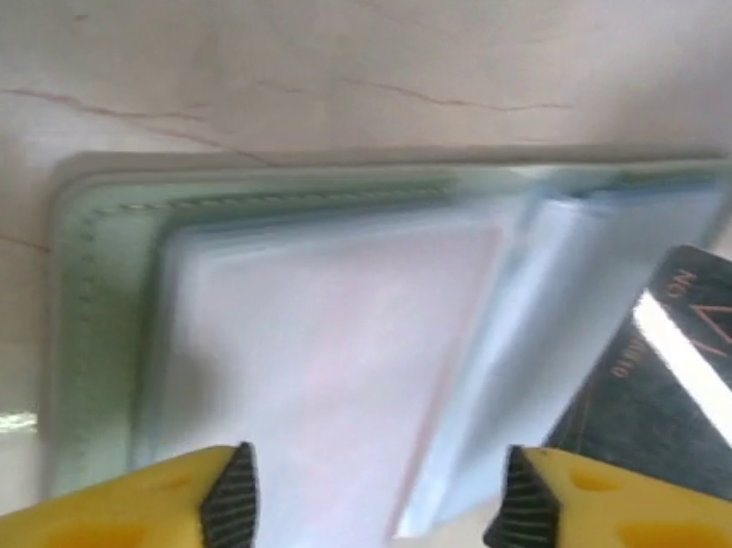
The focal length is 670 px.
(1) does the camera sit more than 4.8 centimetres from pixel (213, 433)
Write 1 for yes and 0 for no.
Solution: 1
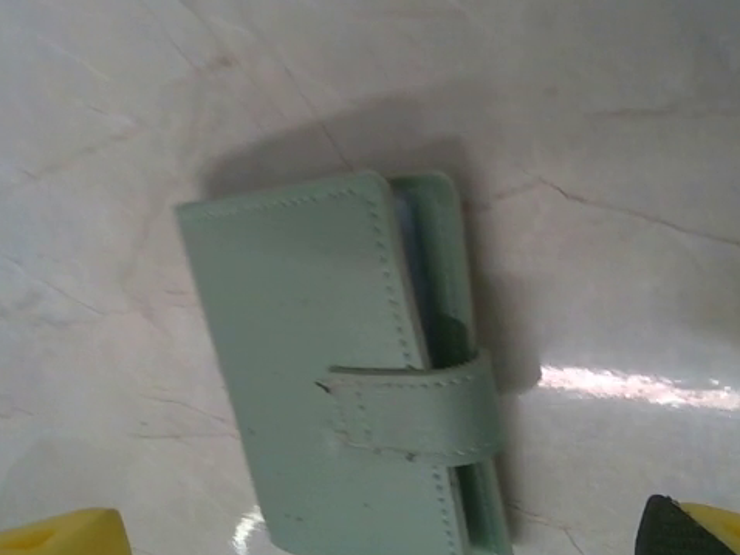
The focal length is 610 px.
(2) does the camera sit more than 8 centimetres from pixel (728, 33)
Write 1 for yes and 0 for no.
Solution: 1
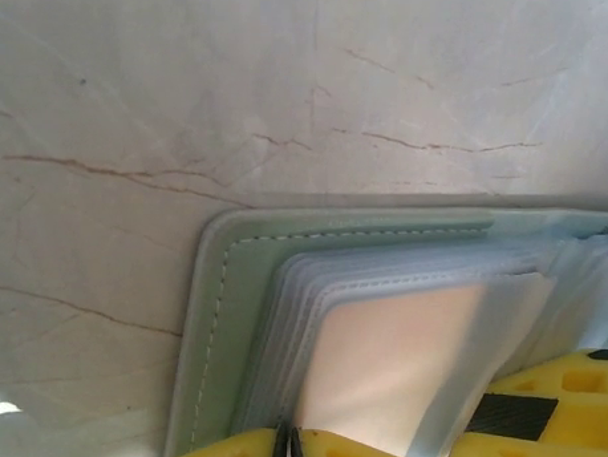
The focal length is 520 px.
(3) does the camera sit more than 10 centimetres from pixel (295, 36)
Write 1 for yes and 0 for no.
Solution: 0
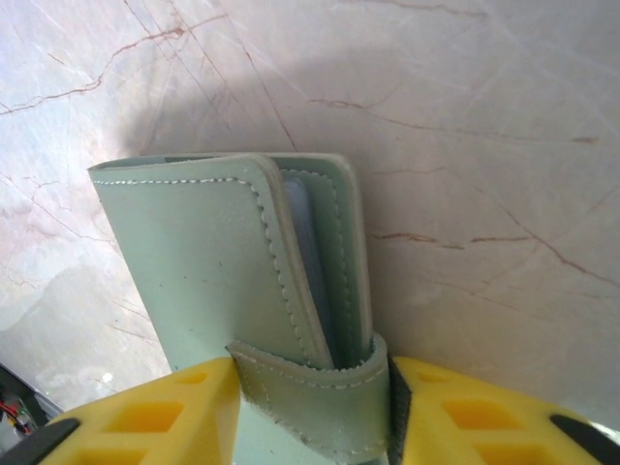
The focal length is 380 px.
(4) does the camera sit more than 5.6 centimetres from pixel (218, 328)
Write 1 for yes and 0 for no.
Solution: 1
